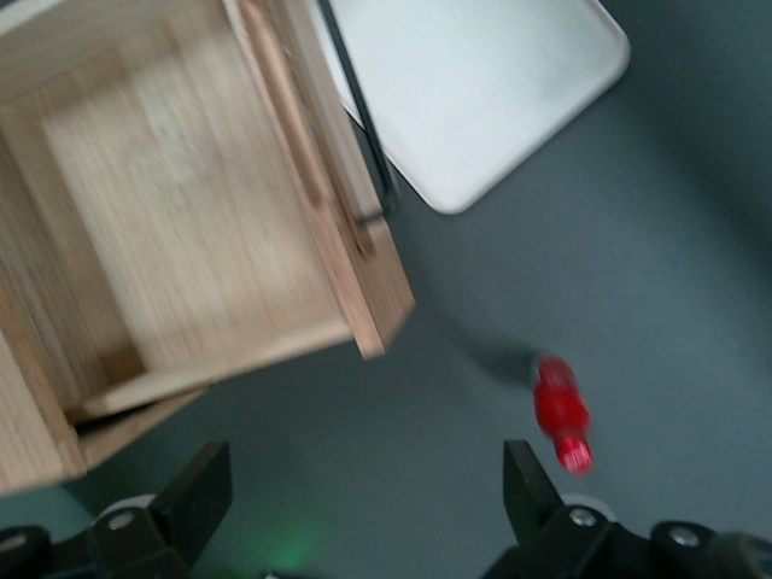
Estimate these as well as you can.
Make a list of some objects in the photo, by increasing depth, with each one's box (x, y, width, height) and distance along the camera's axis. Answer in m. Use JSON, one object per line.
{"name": "wooden drawer box", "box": [0, 0, 413, 492], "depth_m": 0.343}
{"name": "red bottle", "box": [533, 356, 59, 119], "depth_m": 0.447}
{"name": "white tray", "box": [332, 0, 298, 214], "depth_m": 0.524}

